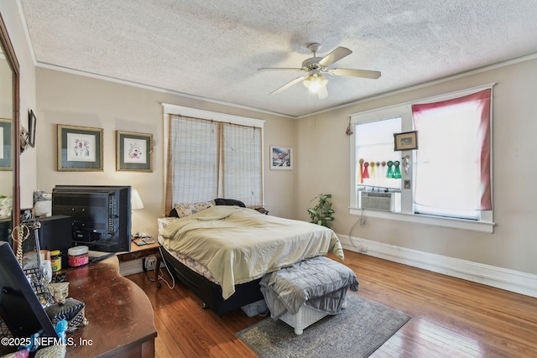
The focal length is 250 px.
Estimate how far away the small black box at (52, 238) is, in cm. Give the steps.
Edge pixels: (60, 215), (63, 268)
Physical size ≈ 32.8 cm
Size in the image = √((63 - 60)² + (268 - 215)²) = 53 px
Depth = focal length × physical size / size in the image = 250 × 32.8 / 53 = 154.7 cm
